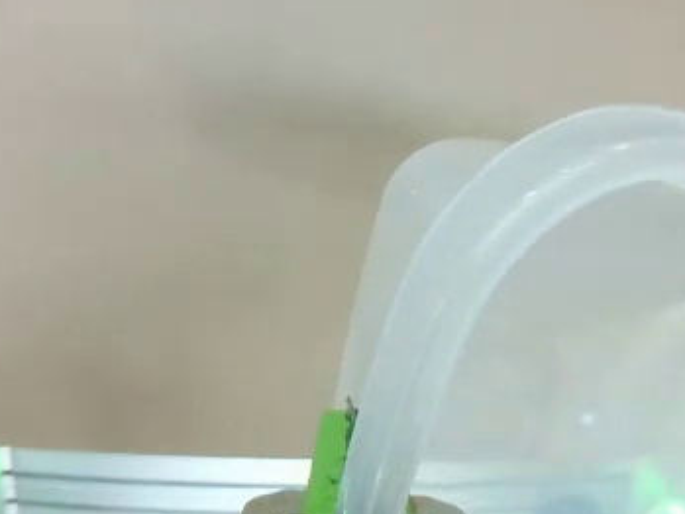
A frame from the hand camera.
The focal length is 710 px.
What distance is the point at x=142, y=297 from the camera at? I need it in inches. Format: JSON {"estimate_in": 15.0}
How far is the point at x=89, y=305 away from the point at x=379, y=165? I need it in inches. Format: JSON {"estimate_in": 7.0}
Who's closer to the camera, the point at x=124, y=46 or the point at x=122, y=399? Format: JSON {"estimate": "point at x=124, y=46"}
Give me the depth of the point at x=44, y=344. I need it in inches. Format: JSON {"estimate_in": 14.9}
i need the depth for the point at x=89, y=305
I need it in inches. Format: JSON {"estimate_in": 14.8}
How far away from the viewer does the point at x=240, y=367 sit? I need it in inches. Format: JSON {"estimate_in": 15.8}
What's the depth of the point at x=379, y=165 in this frame? I need it in inches. Format: JSON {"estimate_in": 15.0}
distance from the point at x=44, y=344 to the point at x=240, y=367? I need it in inches. Format: JSON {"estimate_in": 4.5}
